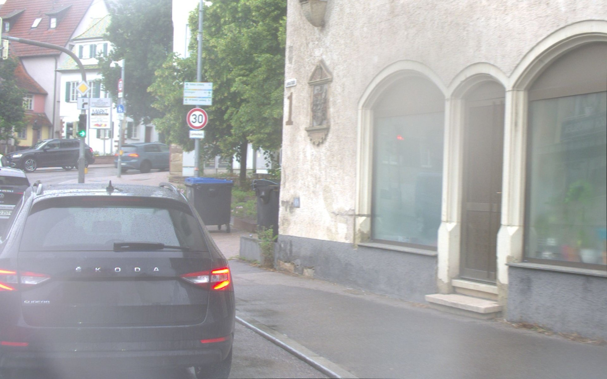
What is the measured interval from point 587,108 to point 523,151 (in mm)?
874

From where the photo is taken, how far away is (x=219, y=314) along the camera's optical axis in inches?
268

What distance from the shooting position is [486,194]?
1228 cm

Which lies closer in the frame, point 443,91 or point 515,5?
point 515,5

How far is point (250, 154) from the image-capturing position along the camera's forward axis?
36.8 meters

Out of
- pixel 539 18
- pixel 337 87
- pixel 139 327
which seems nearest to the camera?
pixel 139 327

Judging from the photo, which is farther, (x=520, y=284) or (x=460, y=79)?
(x=460, y=79)

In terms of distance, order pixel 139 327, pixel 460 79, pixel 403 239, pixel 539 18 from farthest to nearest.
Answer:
1. pixel 403 239
2. pixel 460 79
3. pixel 539 18
4. pixel 139 327

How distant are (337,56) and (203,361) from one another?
9.28m

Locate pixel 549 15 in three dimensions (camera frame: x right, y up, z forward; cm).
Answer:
(242, 166, 1058)

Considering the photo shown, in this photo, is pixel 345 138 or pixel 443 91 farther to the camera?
pixel 345 138

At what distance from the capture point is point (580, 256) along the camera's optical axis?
1033 centimetres

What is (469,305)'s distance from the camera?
1150cm

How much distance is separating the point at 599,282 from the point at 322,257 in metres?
6.38

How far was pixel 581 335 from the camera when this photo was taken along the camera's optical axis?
9882 millimetres

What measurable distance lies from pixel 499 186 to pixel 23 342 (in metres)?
6.36

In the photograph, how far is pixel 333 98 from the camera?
612 inches

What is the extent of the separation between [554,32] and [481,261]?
2.92 m

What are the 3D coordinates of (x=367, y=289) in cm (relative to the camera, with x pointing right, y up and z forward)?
(87, -135, 1420)

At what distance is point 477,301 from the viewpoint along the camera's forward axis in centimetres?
1166

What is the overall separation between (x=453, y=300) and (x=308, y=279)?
410cm

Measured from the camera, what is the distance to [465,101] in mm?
12201

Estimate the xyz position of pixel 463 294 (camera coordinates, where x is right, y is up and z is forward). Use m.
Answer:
(1.81, -1.20, 12.09)
